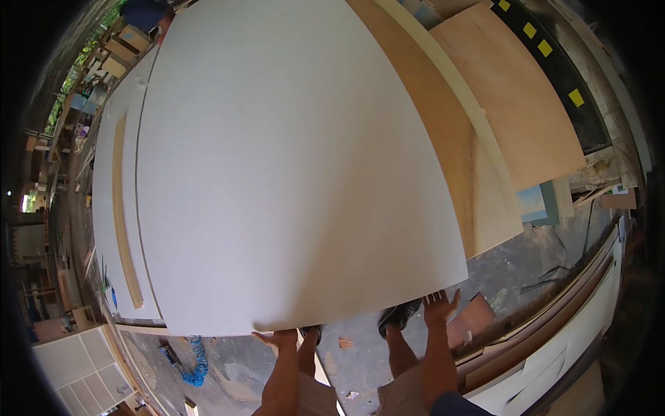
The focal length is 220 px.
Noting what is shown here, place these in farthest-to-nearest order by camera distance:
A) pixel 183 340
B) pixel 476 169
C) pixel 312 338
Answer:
pixel 183 340 → pixel 312 338 → pixel 476 169

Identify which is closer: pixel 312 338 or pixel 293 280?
pixel 293 280

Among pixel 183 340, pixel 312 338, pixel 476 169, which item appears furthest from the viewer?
pixel 183 340

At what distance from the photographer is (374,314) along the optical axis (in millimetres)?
882

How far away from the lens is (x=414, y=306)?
832 mm

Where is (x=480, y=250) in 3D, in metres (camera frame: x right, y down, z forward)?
(0.460, 0.097, 0.554)

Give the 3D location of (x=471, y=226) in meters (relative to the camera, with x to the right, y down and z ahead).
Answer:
(0.414, 0.019, 0.549)

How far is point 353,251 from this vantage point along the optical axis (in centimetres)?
65.8

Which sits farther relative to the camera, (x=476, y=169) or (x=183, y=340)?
(x=183, y=340)

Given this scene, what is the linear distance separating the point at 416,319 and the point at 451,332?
0.224 metres

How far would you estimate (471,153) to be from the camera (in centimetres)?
55.1

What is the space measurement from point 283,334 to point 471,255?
638mm

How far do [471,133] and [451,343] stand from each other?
0.952m

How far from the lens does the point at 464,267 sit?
53.5cm

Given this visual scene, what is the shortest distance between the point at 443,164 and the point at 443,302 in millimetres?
425

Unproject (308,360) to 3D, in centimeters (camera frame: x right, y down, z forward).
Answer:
(-9.7, 52.6, 67.3)

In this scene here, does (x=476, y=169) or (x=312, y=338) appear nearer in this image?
(x=476, y=169)

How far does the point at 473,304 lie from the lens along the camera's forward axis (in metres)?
0.825

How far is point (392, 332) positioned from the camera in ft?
2.453

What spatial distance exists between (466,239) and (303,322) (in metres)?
0.573

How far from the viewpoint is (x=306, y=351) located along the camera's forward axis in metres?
0.719

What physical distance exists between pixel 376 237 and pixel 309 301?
298mm

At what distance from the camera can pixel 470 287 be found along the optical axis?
83.4cm
